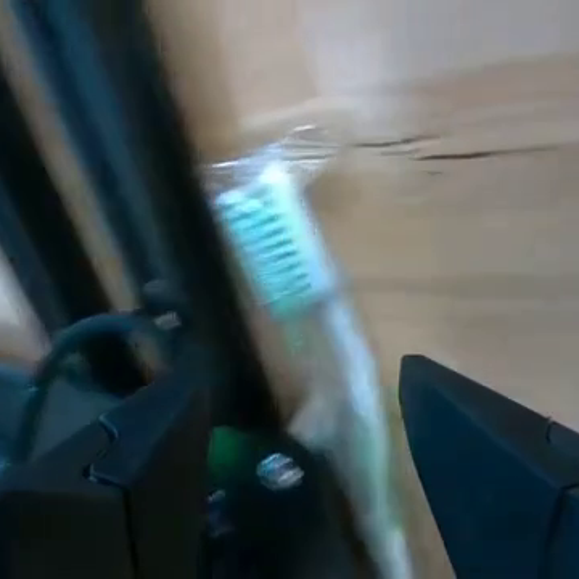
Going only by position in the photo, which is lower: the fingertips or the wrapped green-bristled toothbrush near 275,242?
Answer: In the photo, the fingertips appear lower than the wrapped green-bristled toothbrush near 275,242.
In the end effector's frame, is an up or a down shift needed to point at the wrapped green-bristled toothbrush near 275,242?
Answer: Go up.
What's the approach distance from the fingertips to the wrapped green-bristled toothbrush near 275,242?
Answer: About 3.1cm along the axis.
